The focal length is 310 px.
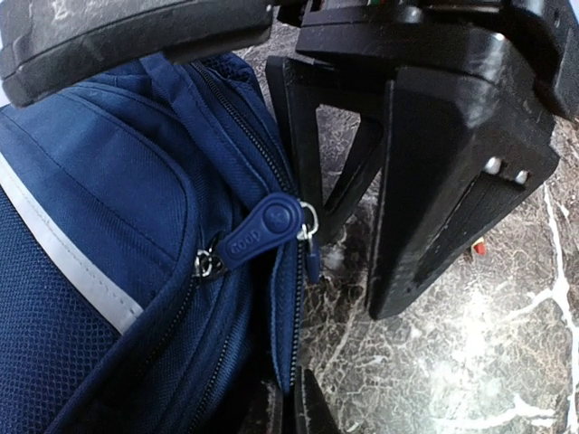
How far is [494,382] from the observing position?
4.19 inches

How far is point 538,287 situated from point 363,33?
0.155m

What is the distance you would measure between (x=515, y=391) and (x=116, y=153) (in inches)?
8.10

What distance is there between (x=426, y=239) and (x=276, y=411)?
0.187 feet

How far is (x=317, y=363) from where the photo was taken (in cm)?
12.4

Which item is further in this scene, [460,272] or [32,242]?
[460,272]

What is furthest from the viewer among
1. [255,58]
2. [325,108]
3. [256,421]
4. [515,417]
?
[255,58]

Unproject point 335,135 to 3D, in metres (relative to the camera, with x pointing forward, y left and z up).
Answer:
(0.187, -0.033, 0.052)

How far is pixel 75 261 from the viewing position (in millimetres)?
78

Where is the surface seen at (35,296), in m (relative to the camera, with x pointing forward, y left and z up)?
(0.068, 0.071, -0.023)

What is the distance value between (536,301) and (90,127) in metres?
0.234

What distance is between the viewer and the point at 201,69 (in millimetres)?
111

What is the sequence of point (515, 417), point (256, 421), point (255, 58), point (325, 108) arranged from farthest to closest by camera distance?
point (255, 58)
point (325, 108)
point (515, 417)
point (256, 421)

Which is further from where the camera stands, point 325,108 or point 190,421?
point 325,108

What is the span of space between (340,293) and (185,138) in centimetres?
9.6

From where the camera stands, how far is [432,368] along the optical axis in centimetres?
11.6

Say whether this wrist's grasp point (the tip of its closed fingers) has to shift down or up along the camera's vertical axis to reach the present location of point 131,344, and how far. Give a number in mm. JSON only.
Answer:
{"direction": "up", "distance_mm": 23}

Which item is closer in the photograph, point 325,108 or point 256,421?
point 256,421

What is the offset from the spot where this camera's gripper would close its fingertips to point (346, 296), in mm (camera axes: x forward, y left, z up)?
(45, -28, 18)

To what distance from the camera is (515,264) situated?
0.433ft

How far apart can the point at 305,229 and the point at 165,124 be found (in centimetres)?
7.4

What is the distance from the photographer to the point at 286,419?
73mm

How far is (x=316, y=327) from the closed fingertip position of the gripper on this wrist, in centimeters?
4.2

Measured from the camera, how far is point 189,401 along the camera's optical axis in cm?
7.8

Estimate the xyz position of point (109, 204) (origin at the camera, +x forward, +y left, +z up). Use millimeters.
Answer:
(95, 59, 5)

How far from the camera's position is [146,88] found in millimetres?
133

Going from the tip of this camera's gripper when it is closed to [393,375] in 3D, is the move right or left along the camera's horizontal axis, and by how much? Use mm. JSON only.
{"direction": "right", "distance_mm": 46}
